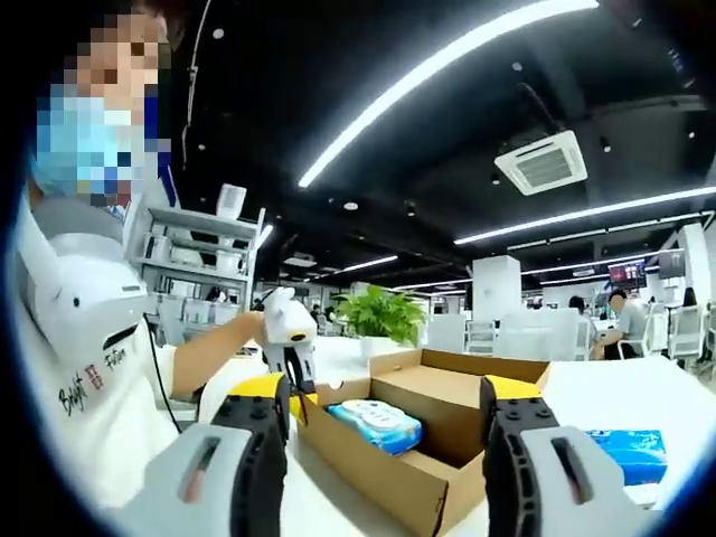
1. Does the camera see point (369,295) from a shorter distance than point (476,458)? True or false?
false
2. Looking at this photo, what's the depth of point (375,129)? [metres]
2.052 meters
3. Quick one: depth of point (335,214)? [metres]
3.850 meters
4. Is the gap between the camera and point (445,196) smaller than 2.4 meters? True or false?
false
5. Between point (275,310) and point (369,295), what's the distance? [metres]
0.633 meters
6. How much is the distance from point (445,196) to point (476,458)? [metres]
3.302 meters
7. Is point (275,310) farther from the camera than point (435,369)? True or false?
false
